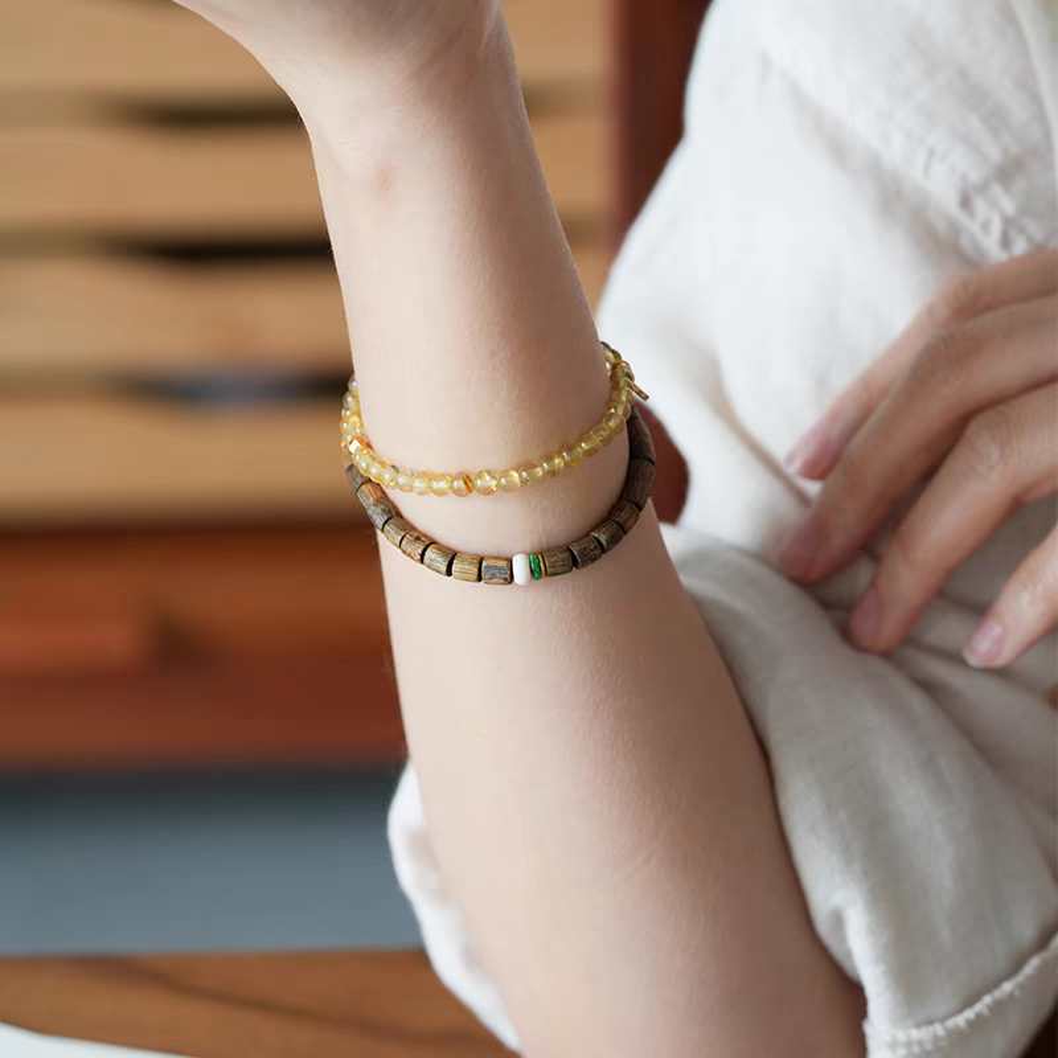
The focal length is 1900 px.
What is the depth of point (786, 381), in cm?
53.6
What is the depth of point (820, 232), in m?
0.542
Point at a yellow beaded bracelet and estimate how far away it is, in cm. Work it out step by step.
Position in the image: (487, 476)
Edge pixels: (357, 468), (646, 400)
Span in pixels = sqrt((646 - 357)^2 + (468 - 400)^2) = 297 px
Real span ≈ 6.3 cm
Depth = focal length * real span / span in pixels = 1900 * 6.3 / 297 = 40.3 cm
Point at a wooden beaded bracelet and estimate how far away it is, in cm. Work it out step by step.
Position in the image: (520, 561)
Edge pixels: (390, 542), (644, 505)
Span in pixels = sqrt((644 - 390)^2 + (542 - 505)^2) = 257 px
Real span ≈ 5.6 cm
Depth = focal length * real span / span in pixels = 1900 * 5.6 / 257 = 41.4 cm
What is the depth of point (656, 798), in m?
0.427
